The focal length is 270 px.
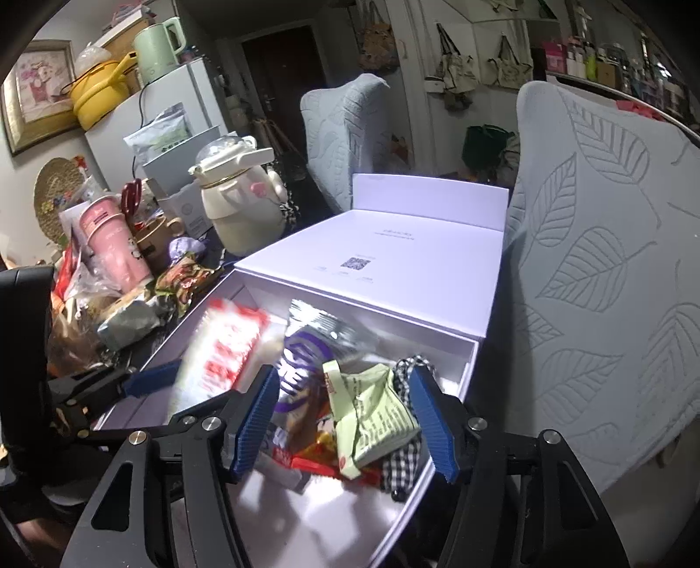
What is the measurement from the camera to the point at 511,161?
129.1cm

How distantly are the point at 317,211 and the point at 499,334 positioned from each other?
343 mm

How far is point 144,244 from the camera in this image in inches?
14.53

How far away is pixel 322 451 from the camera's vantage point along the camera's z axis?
5.36 inches

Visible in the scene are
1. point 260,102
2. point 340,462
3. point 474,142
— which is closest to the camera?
point 340,462

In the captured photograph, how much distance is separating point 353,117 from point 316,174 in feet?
1.07

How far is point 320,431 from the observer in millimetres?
144

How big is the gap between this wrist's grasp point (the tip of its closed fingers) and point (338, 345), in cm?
4.2

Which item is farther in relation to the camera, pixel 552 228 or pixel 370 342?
pixel 552 228

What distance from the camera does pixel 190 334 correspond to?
8.46 inches

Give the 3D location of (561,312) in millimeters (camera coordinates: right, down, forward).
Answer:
(270, 18, 257)

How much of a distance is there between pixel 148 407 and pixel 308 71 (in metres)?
3.84

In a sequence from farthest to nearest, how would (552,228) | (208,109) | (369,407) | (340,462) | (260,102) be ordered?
(260,102) > (208,109) > (552,228) > (369,407) > (340,462)

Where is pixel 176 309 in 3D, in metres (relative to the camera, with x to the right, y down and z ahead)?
(-0.232, 0.016, 0.321)

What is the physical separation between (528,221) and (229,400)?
378mm

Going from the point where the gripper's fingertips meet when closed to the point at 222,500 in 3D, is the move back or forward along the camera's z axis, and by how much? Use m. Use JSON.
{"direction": "back", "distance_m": 0.085}

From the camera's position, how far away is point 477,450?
0.204 feet

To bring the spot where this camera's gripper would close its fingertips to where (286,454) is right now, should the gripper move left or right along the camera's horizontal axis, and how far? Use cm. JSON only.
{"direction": "left", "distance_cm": 3.7}

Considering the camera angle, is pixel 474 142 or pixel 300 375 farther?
pixel 474 142

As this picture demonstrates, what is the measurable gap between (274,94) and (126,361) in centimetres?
366.1

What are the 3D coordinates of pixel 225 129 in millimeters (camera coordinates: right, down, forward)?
(-398, -565, 703)

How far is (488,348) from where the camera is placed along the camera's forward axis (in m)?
0.37

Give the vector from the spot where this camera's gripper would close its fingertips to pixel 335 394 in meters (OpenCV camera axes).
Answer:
(-0.006, 0.016, 0.012)

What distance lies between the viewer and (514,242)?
31.8cm

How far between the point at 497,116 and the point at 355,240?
6.663ft

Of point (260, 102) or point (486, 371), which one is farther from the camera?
point (260, 102)

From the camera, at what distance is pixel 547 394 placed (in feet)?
0.88
